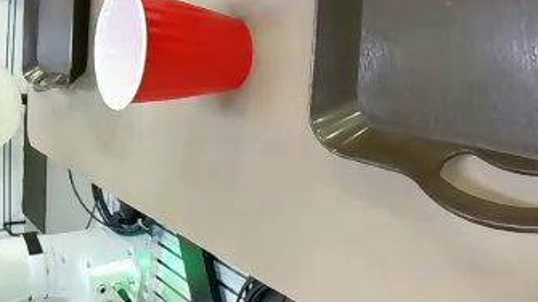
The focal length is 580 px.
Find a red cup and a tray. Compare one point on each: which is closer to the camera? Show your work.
Red cup: at (163, 48), depth ≈ 41.3 cm
Tray: at (399, 135), depth ≈ 33.7 cm
Comparison: 33.7 < 41.3
Closer: tray
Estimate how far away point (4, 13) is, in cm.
423.5
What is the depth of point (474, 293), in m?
0.30
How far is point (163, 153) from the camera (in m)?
0.62
